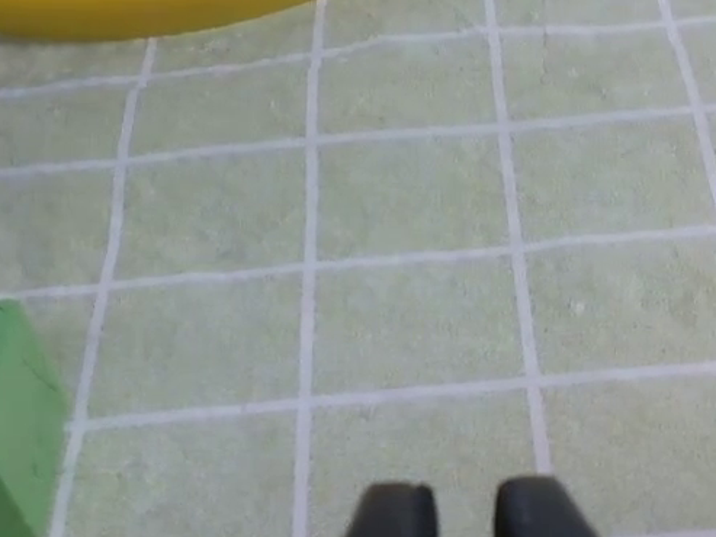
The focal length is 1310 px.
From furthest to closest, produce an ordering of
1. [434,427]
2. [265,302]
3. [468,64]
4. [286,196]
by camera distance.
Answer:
[468,64] → [286,196] → [265,302] → [434,427]

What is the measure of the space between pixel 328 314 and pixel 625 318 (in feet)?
0.215

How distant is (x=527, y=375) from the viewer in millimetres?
276

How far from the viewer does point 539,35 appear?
1.166 ft

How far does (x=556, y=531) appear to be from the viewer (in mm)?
103

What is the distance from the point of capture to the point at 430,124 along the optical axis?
336mm

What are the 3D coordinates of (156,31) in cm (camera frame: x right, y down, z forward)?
(-5.8, -6.8, 37.9)

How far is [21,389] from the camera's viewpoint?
26.0cm

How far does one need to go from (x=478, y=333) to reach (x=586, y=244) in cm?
3.5

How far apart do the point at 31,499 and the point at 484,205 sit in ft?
0.406

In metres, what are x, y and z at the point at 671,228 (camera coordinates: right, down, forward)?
(0.072, -0.009, 0.300)

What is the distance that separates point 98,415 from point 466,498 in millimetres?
83

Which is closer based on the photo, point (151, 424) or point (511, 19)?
point (151, 424)

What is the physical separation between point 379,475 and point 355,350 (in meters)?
0.034

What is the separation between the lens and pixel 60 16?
379mm

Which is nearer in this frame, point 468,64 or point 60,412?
point 60,412

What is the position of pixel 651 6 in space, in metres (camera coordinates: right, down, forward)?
(0.081, -0.072, 0.359)

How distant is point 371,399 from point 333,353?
0.053 ft

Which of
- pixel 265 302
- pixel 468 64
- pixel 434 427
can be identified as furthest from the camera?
pixel 468 64

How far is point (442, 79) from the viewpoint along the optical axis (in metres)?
0.348

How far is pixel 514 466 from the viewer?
0.856ft

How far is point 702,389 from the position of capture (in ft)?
0.876

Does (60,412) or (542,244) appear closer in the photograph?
(60,412)
